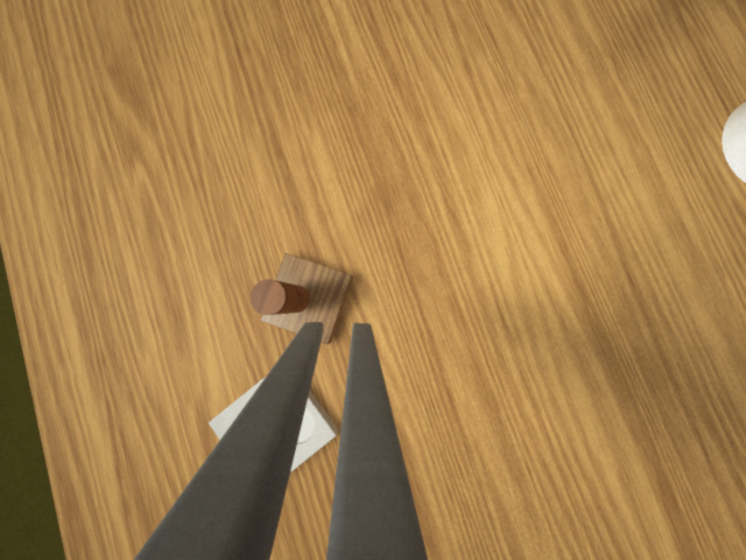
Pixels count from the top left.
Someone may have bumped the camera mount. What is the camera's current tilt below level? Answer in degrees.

84

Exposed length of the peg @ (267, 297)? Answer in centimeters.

6

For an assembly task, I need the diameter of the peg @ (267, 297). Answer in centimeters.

2

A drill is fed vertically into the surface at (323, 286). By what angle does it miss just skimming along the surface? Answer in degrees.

90

